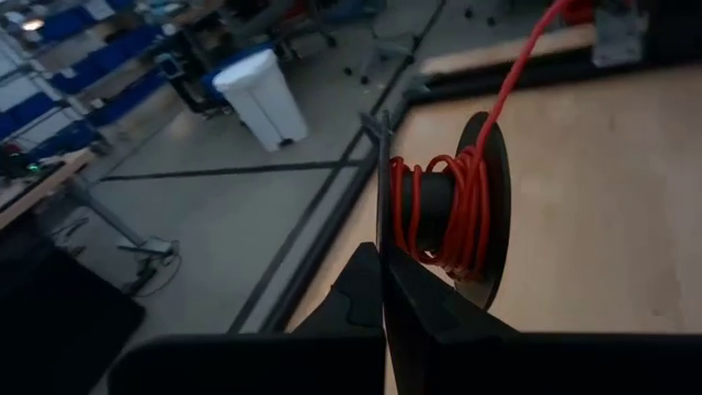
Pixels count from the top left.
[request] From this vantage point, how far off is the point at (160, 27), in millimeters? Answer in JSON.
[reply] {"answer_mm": 3223}
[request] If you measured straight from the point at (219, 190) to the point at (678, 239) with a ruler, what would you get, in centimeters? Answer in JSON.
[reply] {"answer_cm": 260}
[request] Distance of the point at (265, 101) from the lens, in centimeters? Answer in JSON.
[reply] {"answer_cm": 238}
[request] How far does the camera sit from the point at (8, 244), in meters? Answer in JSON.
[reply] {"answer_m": 1.73}
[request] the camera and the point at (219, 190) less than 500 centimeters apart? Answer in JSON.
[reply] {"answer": true}
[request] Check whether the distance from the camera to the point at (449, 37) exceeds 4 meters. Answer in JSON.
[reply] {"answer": false}
